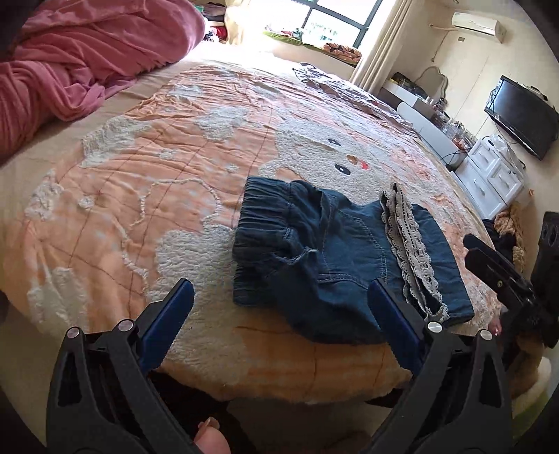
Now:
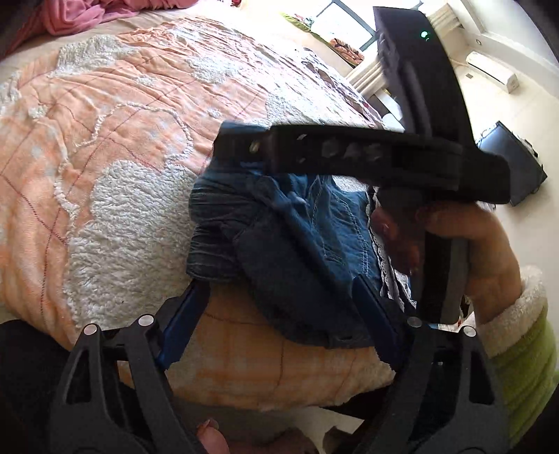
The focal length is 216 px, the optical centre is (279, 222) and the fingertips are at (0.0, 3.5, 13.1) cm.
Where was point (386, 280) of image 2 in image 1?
[407, 278]
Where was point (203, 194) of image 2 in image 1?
[239, 248]
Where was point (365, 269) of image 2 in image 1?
[383, 273]
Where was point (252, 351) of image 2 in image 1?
[290, 352]
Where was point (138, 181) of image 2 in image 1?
[186, 243]
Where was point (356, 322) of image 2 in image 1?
[373, 326]
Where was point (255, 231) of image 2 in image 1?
[281, 271]
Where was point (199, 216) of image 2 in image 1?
[238, 261]
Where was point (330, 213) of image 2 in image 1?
[344, 234]
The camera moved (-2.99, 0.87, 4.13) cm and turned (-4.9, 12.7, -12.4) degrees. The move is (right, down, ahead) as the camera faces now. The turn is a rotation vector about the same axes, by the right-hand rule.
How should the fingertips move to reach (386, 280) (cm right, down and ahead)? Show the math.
In image 1: (407, 278)
Lens distortion: too large to triangulate
Depth by eye ≈ 20.5 cm
Right of the camera ≈ 11.5 cm
Down from the camera ≈ 6.3 cm
From the fingertips = (right, down, depth) - fingertips = (11.5, 6.3, 20.5) - (0.0, 3.5, 13.1) = (11.5, 2.8, 7.4) cm
Would closing now pinch that exact spot? no
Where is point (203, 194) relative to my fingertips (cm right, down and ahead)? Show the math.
In image 1: (239, 248)
Lens distortion: too large to triangulate
Depth by eye ≈ 11.2 cm
Right of the camera ≈ -4.2 cm
Down from the camera ≈ -1.5 cm
From the fingertips = (right, down, depth) - fingertips = (-4.2, -1.5, 11.2) - (0.0, 3.5, 13.1) = (-4.2, -5.0, -1.9) cm
Would closing now pinch that exact spot? no
